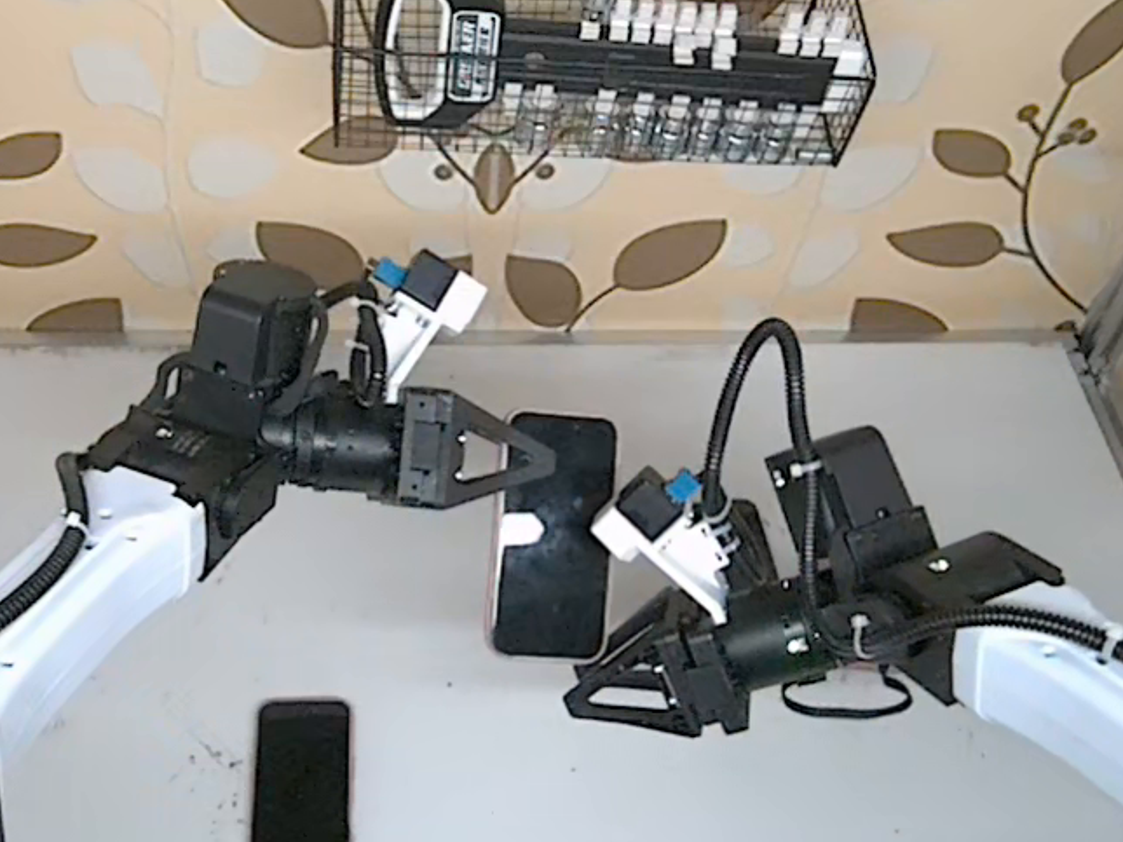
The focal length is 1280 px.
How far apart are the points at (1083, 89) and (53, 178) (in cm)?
86.8
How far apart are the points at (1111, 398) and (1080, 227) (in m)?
0.183
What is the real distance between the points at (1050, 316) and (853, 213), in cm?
25.6
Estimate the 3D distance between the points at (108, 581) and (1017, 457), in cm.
90.2
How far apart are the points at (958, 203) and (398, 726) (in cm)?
67.5
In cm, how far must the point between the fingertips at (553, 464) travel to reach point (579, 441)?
2.2
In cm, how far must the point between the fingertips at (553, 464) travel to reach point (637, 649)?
11.7
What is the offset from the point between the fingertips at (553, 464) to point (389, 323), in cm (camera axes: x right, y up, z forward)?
-9.6, 8.2, -1.4
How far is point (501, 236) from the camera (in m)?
1.172
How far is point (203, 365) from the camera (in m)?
0.671
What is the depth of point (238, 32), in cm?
101.1
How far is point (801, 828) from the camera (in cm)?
92.3
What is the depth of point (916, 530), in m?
0.687
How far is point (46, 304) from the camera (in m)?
1.235
